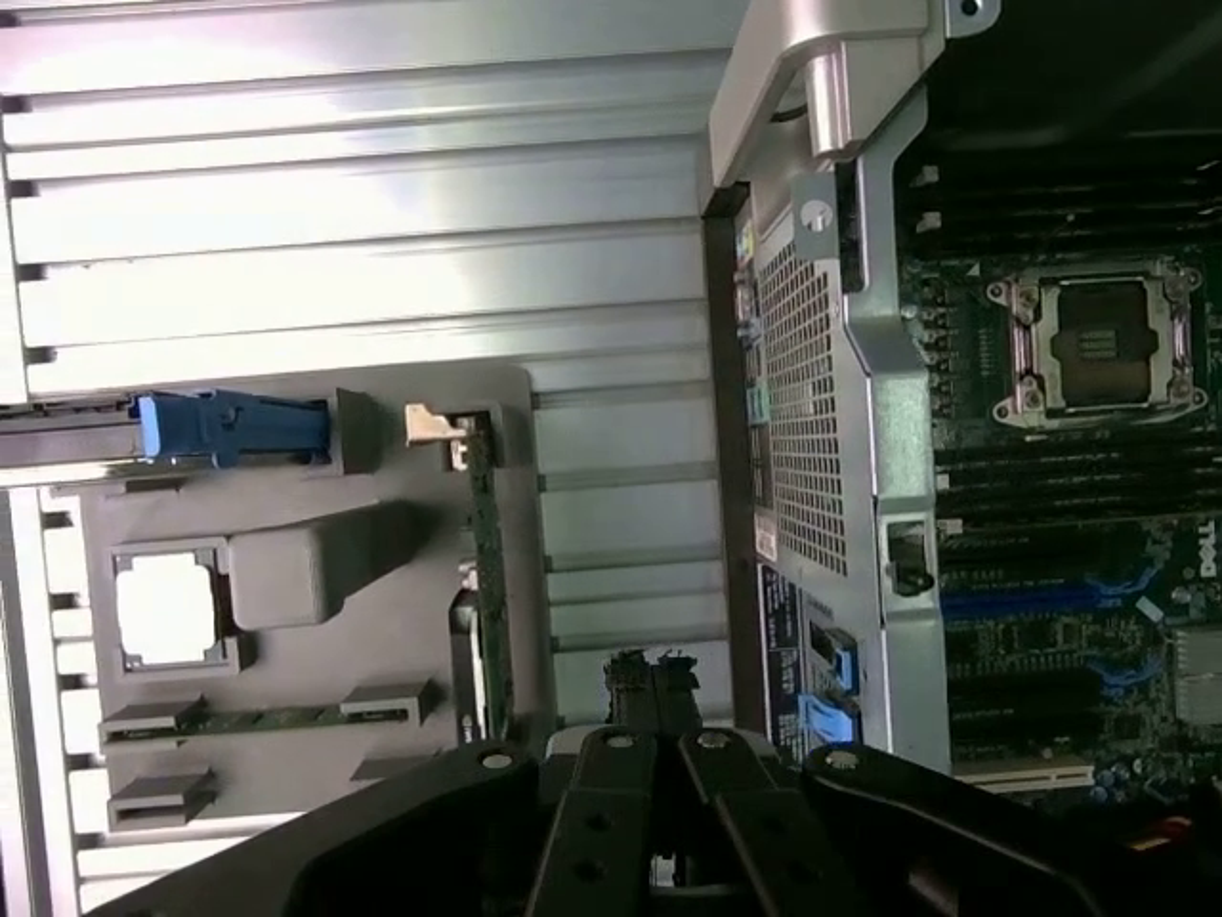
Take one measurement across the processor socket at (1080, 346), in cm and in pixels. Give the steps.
Real size ≈ 8.4 cm
Endpoints: (1010, 351), (1187, 339)
Size in the image = sqrt((1187 - 1010)^2 + (351 - 339)^2) = 177 px
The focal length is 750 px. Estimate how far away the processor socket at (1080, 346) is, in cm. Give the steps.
Distance = focal length * real size / size in the image = 750 * 8.4 / 177 = 35.6 cm
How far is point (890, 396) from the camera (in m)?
0.198
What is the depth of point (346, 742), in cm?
36.2
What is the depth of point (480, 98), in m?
0.357
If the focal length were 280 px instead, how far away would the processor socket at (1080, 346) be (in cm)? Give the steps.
Distance = focal length * real size / size in the image = 280 * 8.4 / 177 = 13.3 cm
